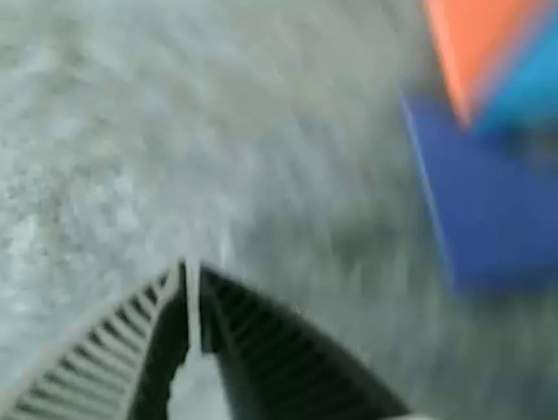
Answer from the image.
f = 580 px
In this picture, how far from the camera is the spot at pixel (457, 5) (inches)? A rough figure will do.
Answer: 6 inches
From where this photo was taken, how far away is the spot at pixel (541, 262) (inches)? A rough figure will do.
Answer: 5 inches
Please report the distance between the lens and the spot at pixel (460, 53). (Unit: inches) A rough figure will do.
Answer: 6 inches
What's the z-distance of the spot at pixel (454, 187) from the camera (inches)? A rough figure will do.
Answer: 5 inches
